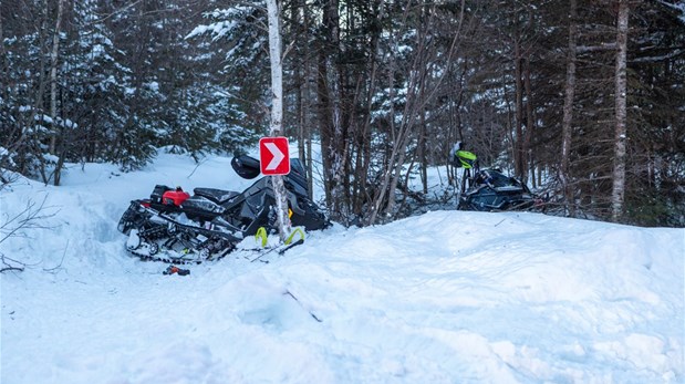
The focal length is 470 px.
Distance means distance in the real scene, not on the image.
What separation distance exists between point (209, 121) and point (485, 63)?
11.3m

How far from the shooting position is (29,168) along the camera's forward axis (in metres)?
8.99

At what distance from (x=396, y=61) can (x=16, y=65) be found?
767 cm

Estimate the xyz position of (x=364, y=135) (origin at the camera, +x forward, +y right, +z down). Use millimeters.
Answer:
(10510, 500, -1275)

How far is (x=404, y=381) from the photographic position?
298cm

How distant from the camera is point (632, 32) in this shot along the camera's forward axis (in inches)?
345

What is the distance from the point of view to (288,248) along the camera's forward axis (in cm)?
595

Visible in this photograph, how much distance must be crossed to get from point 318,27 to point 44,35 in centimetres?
552

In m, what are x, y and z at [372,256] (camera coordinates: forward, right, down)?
(5.26, 0.34, 0.73)

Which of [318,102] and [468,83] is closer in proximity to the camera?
[318,102]

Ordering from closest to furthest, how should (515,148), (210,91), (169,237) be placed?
(169,237) < (515,148) < (210,91)

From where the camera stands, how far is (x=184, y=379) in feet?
9.69

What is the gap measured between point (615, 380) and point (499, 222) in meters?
3.05

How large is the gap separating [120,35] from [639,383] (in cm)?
1345

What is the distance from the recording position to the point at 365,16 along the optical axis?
10631 millimetres

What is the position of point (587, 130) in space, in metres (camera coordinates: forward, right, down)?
(10.73, 5.64, -1.43)

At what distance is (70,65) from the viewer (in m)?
10.5

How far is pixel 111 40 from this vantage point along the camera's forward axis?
12006 millimetres

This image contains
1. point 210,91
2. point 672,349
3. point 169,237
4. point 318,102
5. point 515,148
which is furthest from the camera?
point 210,91

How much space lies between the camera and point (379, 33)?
10.0m

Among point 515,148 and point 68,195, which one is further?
point 515,148

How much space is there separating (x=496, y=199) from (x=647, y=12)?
4.77m

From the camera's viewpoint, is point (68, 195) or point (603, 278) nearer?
point (603, 278)
